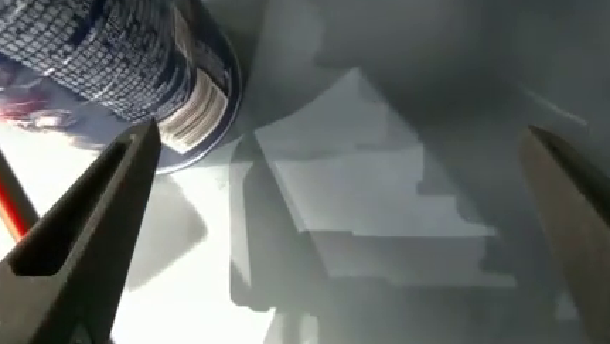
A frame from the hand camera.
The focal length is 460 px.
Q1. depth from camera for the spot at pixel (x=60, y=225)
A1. Roughly 87 millimetres

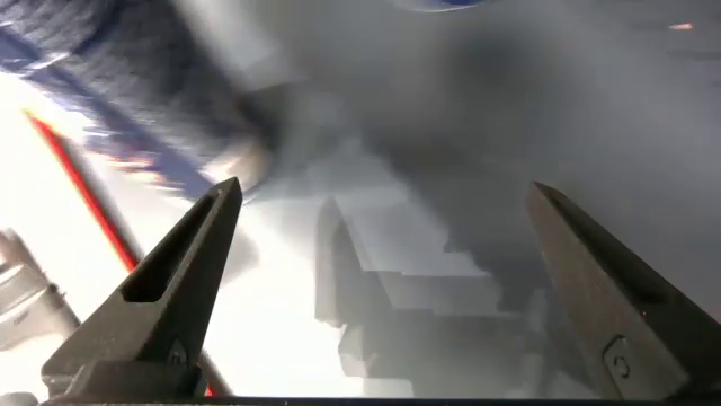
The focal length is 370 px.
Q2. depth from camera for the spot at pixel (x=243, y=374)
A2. Roughly 190 millimetres

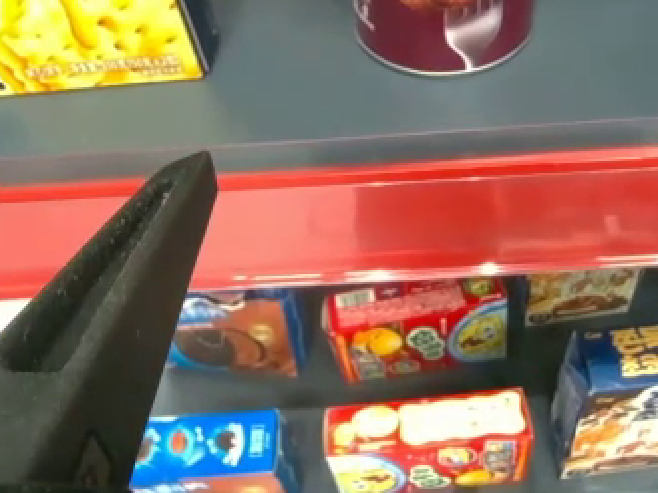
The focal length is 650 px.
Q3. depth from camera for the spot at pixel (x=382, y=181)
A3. Roughly 204 millimetres

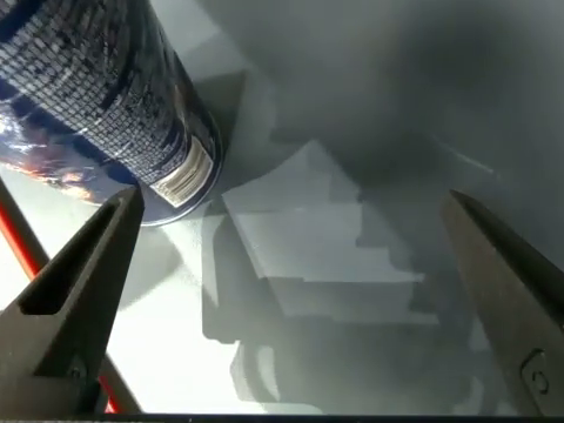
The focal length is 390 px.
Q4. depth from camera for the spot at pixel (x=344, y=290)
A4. Roughly 173 millimetres

